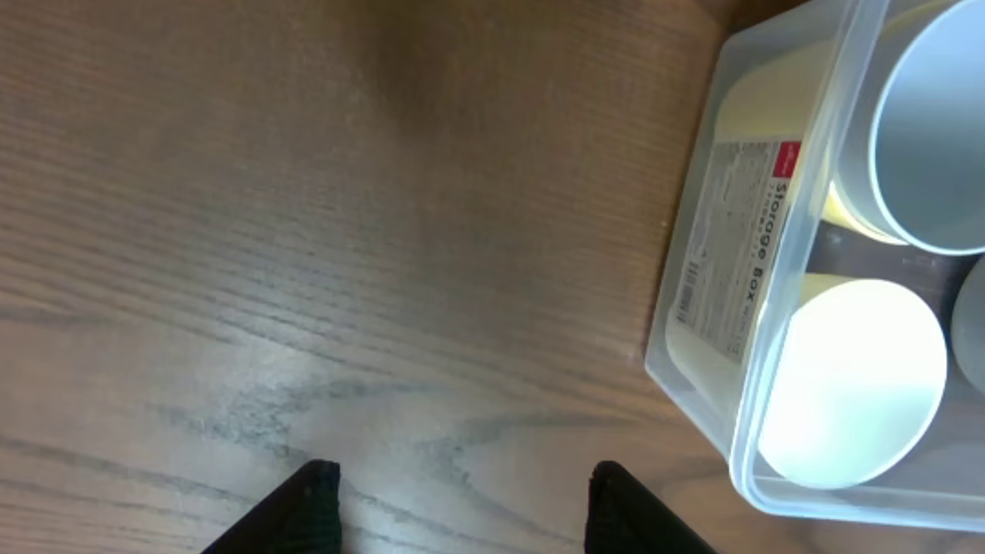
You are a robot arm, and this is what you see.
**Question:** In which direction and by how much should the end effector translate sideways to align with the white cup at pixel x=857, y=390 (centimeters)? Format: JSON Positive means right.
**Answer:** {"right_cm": 14.3}

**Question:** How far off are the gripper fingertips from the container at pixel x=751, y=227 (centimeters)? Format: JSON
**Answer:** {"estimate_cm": 16.2}

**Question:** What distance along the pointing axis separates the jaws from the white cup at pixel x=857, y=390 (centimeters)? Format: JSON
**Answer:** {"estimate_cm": 10.0}

